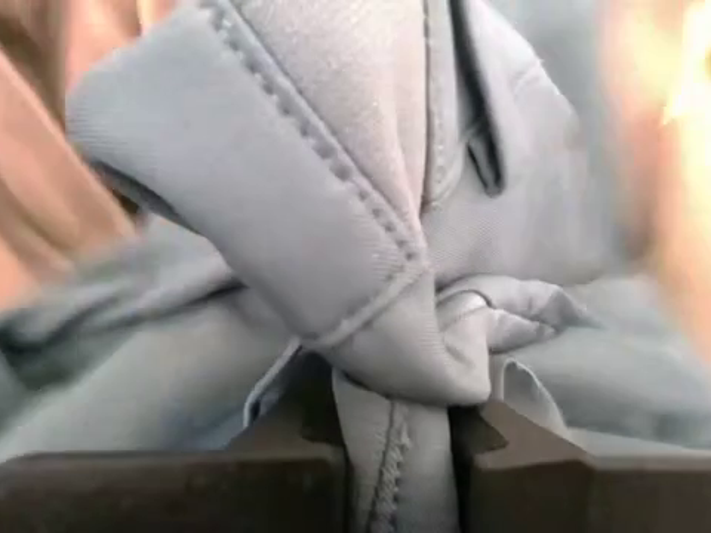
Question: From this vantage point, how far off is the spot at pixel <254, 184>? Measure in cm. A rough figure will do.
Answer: around 7 cm

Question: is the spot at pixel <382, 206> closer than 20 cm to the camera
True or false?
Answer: true

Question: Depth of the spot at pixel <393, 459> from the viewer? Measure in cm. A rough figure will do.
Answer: around 7 cm

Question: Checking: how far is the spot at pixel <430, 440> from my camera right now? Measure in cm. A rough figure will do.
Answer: around 7 cm

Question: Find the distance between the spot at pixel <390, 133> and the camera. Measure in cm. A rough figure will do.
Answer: around 8 cm

